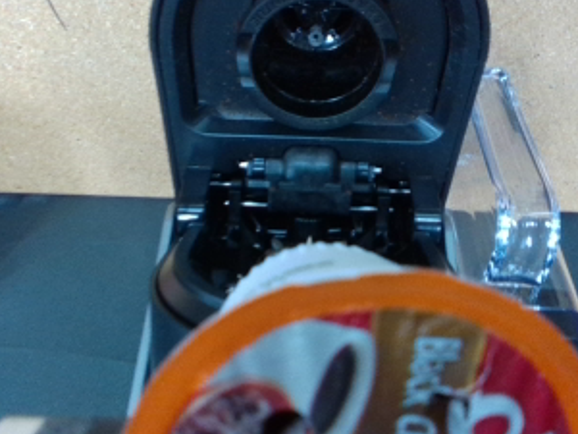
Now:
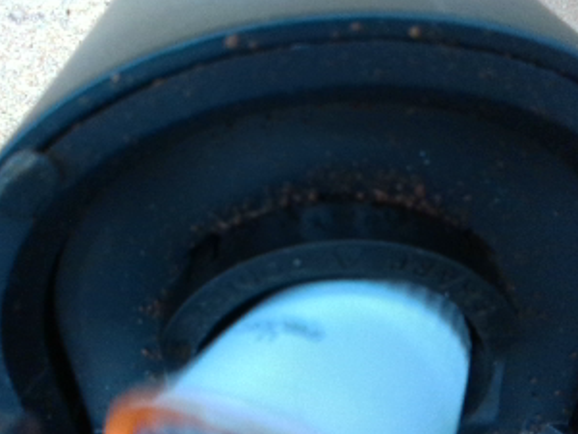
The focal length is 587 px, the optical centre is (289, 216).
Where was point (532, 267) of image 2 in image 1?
[406, 10]
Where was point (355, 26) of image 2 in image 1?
out of view
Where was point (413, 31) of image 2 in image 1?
out of view
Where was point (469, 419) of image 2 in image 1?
[376, 91]
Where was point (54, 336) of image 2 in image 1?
[189, 37]
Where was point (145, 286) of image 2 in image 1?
[232, 12]
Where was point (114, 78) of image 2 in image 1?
out of view
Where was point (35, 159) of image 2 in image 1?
out of view
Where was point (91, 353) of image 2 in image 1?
[203, 51]
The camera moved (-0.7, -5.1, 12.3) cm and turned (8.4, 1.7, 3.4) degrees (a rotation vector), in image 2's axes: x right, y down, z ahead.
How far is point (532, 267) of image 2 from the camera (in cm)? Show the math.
Match in image 1: (406, 10)
Lens distortion: small
With the camera's turn undone = (406, 10) rotated by (-8.4, -1.7, -3.4) degrees = (374, 98)
Parallax in y = 98 − 267 = -169 px
Pixels from centre = 98 − 216 = -118 px
Depth = (focal length × move down − pixels from centre × move ahead) ÷ parallax = (587 × (-5.1) − (-118) × 12.3) ÷ (-169) = (-2993.7 − (-1451.4)) ÷ (-169) = -1542.3 ÷ (-169) = 9.1 cm
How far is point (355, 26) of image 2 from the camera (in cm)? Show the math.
Match in image 1: out of view, so can't triangulate
Depth by eye ≈ 6.0 cm
